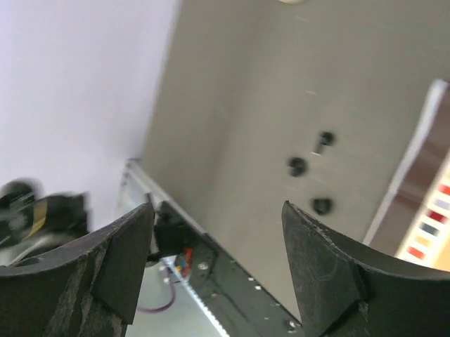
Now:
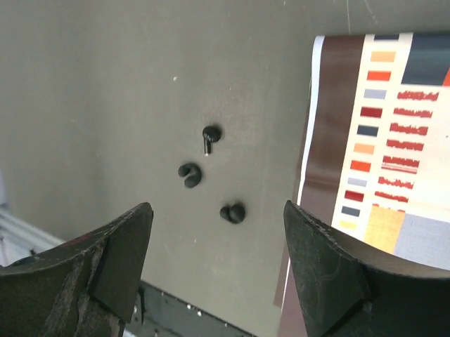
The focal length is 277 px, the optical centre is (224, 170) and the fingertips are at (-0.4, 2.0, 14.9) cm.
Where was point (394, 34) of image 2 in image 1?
out of view
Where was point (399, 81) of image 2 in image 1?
out of view
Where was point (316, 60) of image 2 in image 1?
[432, 97]
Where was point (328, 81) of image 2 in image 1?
[444, 118]
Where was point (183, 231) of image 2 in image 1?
[271, 211]
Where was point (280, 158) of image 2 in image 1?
[377, 170]
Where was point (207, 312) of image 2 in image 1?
[265, 288]
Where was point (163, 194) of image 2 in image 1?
[266, 176]
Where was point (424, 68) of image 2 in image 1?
out of view
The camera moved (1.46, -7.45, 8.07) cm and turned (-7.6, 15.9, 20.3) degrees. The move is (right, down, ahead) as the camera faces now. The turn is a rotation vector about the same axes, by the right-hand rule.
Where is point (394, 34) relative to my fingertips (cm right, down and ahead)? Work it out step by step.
In image 1: out of view, so can't triangulate
Depth by eye ≈ 17.8 cm
Right of the camera ≈ 11.1 cm
Down from the camera ≈ -8.9 cm
Offset = (right, down, depth) − fingertips = (11.1, -8.9, 17.8) − (-0.4, 2.0, 14.9) = (11.5, -10.9, 2.9) cm
Between the fingers? no
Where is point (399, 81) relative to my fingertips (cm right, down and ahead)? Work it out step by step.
In image 1: out of view, so can't triangulate
Depth by eye ≈ 18.7 cm
Right of the camera ≈ 12.0 cm
Down from the camera ≈ -6.2 cm
Offset = (right, down, depth) − fingertips = (12.0, -6.2, 18.7) − (-0.4, 2.0, 14.9) = (12.4, -8.2, 3.8) cm
Between the fingers? no
